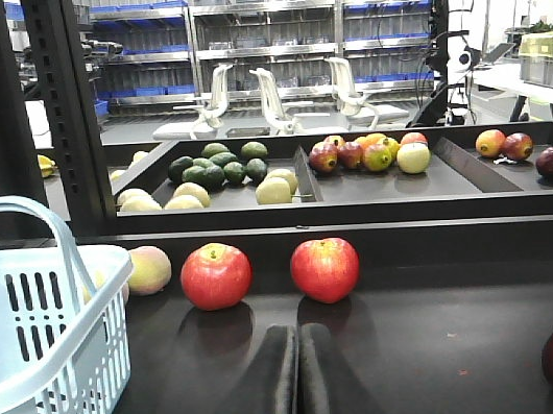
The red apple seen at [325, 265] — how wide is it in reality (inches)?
3.8 inches
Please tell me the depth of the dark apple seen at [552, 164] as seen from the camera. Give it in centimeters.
117.9 centimeters
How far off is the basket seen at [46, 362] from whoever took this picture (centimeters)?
36.5 centimeters
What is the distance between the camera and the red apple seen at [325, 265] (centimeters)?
70.2 centimeters
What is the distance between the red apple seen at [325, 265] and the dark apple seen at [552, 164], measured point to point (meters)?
0.750 meters
